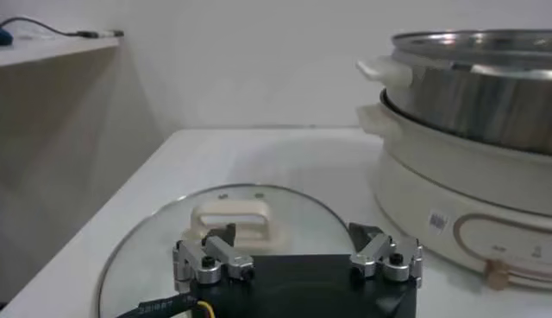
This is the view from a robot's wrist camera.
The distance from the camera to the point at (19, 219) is 85.3 centimeters.
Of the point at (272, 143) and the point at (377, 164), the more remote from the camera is the point at (272, 143).
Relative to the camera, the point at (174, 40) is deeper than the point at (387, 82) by 30.9 centimeters.
